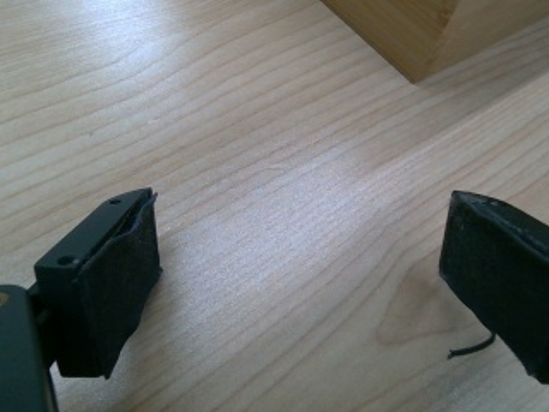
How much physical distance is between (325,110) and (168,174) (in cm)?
6.1

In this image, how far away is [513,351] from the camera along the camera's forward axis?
74 mm

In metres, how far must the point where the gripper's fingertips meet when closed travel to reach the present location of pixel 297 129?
0.04

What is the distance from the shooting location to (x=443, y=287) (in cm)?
11.1

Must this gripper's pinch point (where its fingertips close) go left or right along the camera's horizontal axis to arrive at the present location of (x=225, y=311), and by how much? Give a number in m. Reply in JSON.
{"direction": "left", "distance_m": 0.019}

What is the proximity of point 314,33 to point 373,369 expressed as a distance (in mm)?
128

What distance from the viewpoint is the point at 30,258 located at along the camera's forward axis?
10.4 centimetres

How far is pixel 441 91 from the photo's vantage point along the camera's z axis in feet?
0.48

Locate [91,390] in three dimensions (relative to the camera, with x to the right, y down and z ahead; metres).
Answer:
(-0.046, 0.046, 0.091)

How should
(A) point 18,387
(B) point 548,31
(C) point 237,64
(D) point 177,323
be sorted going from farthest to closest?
(B) point 548,31 → (C) point 237,64 → (D) point 177,323 → (A) point 18,387

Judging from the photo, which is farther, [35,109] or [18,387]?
[35,109]

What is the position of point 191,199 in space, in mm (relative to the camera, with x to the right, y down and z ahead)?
(-26, -2, 116)

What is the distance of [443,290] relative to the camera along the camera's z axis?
11.0 centimetres

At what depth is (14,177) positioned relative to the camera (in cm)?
11.5

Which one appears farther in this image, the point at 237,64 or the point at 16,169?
the point at 237,64

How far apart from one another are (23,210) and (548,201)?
6.67 inches

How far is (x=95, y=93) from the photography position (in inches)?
5.18

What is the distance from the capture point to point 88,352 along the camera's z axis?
63 millimetres

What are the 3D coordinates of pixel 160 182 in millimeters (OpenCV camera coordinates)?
(-37, -7, 118)

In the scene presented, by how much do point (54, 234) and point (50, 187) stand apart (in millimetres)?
16

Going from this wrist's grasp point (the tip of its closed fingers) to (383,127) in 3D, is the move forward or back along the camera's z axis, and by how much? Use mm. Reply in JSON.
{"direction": "forward", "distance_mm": 22}

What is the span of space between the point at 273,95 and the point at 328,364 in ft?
0.31

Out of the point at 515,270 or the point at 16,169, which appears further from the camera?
the point at 16,169

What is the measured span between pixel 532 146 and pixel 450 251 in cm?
7.6

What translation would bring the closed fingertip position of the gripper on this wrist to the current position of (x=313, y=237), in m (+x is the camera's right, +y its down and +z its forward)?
(0.006, 0.002, 0.001)

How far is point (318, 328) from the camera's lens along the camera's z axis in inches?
4.04

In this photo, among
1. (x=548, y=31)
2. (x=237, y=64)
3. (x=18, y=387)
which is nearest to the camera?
(x=18, y=387)
